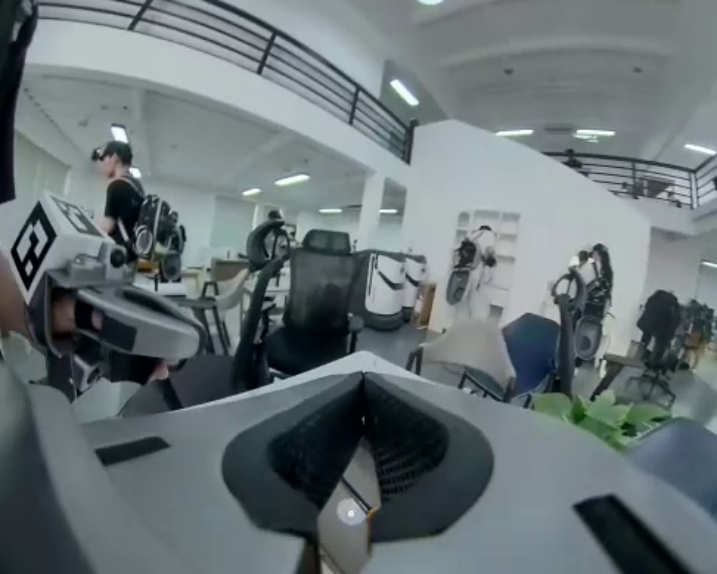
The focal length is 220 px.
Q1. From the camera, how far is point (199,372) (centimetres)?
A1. about 81.3 cm

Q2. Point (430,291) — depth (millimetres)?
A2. about 3149 mm

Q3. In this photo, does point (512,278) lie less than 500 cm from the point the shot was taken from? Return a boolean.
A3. true

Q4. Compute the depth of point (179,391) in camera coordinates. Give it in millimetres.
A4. about 667 mm

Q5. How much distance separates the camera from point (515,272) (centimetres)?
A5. about 266.2 cm

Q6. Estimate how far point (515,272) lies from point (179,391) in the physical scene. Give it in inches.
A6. about 137.8 in

